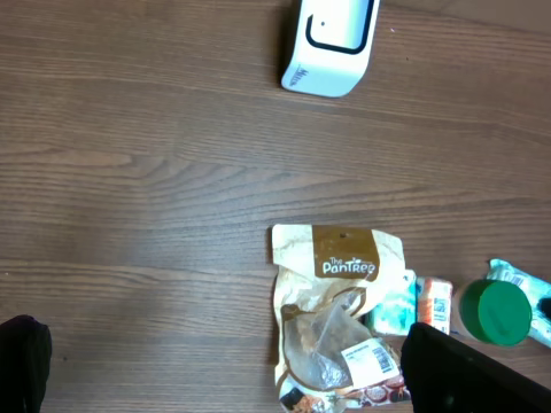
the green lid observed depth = 379 mm
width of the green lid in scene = 73 mm
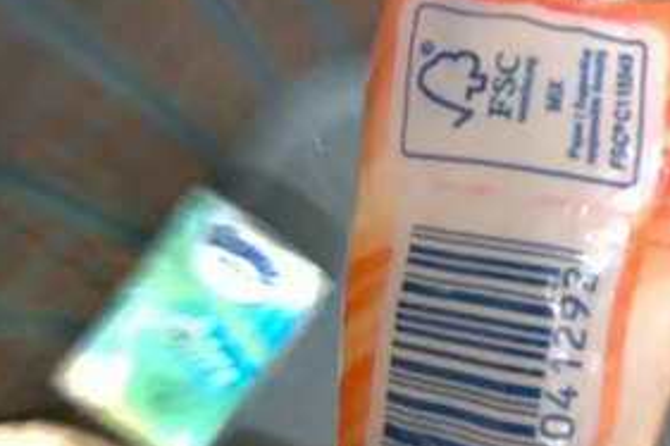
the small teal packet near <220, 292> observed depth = 245 mm
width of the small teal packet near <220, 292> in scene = 51 mm
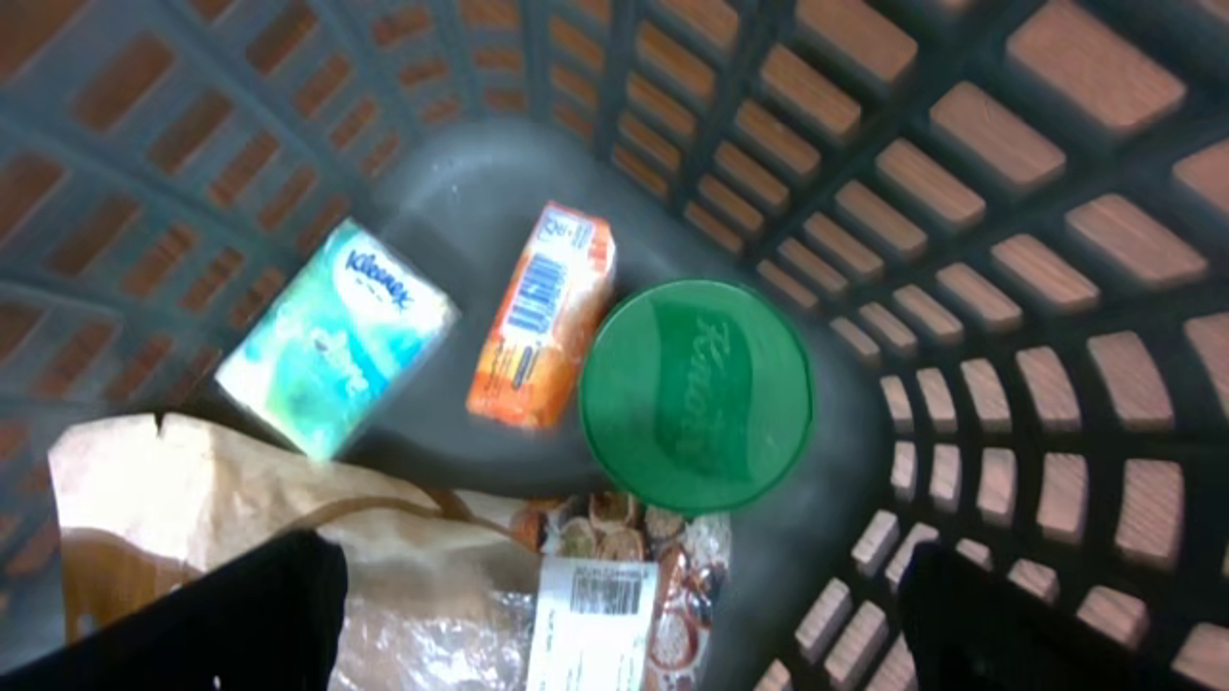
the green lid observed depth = 170 mm
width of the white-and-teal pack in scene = 50 mm
